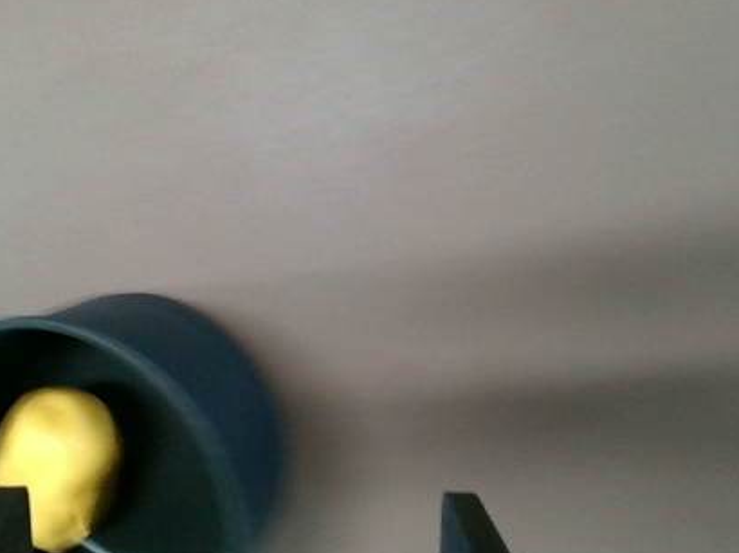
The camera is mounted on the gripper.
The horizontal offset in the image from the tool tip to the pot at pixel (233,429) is 1.0 cm left.
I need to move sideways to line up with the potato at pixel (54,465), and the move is 9.1 cm left.
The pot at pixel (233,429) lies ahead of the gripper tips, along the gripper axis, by 11.5 cm.
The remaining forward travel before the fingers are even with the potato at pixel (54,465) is 14.0 cm.
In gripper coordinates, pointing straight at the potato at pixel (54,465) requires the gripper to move down.
